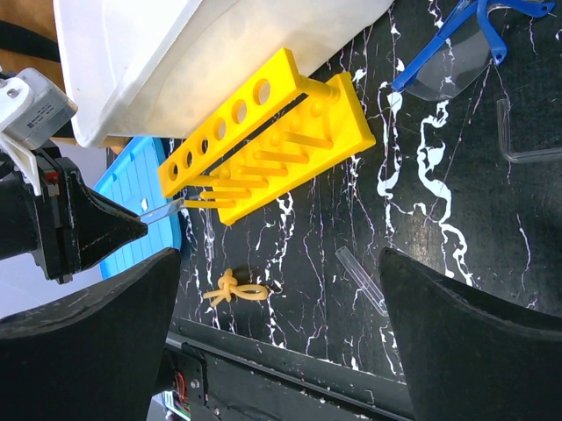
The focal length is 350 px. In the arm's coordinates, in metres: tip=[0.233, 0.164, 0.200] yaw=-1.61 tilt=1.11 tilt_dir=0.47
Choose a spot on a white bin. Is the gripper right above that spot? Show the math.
White bin: pixel (151, 66)
Spot straight below the gripper: (442, 240)
Offset right in the image ~ -0.134 m
Offset up in the image ~ 0.132 m
Image right, in the arm's axes = (cos(yaw), sin(yaw)) = (cos(-1.61), sin(-1.61)) = (-0.039, -0.999)
Image up, in the arm's axes = (-sin(yaw), cos(yaw)) = (0.999, -0.039)
Move = offset right * image right + offset up * image up = -0.134 * (-0.039, -0.999) + 0.132 * (0.999, -0.039) = (0.137, 0.129) m
Target = tip + move = (0.233, 0.164) + (0.137, 0.129) = (0.370, 0.293) m
Distance to move = sqrt(0.137**2 + 0.129**2) = 0.188 m
Lined up (within 0.02 m)? 0.188 >= 0.02, so no
